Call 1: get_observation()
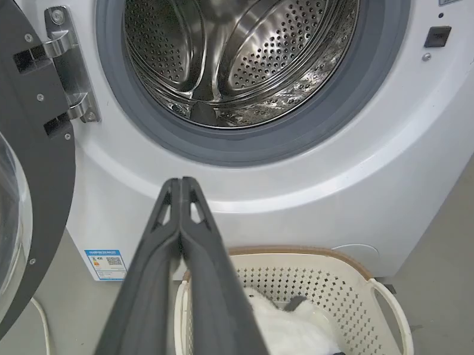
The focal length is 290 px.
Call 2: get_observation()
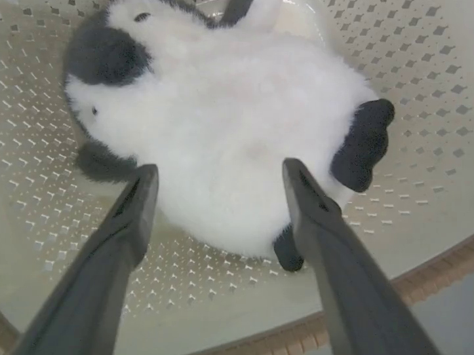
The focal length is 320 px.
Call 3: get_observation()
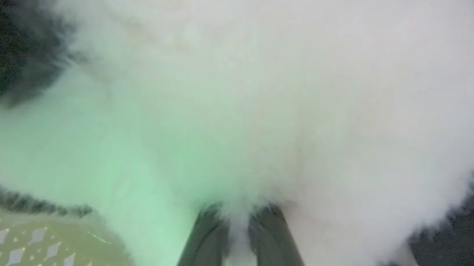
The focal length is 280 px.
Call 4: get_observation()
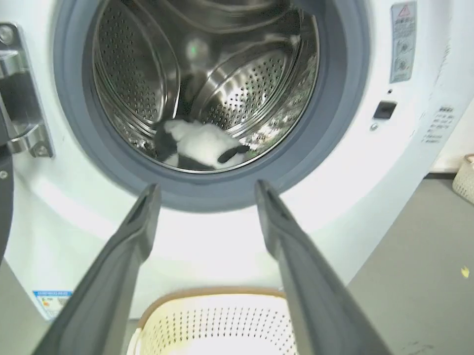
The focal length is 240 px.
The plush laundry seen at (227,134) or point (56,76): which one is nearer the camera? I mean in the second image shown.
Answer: plush laundry seen at (227,134)
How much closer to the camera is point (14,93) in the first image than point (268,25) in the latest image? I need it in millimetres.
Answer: 334
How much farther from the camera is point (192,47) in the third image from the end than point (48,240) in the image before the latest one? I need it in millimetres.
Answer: 56
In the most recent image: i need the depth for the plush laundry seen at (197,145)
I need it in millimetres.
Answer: 475
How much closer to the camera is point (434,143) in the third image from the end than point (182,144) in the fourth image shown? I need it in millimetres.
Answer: 258
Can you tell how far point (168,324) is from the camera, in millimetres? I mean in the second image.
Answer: 163
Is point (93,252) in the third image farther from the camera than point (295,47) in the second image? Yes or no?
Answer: No.
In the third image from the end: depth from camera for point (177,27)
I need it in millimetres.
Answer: 193
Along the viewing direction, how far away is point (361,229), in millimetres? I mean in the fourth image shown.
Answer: 412
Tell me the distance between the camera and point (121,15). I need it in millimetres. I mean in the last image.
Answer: 491
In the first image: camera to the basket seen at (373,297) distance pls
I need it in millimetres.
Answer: 486
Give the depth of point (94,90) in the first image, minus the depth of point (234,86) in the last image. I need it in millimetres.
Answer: -299
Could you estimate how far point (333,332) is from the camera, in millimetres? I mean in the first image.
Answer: 572
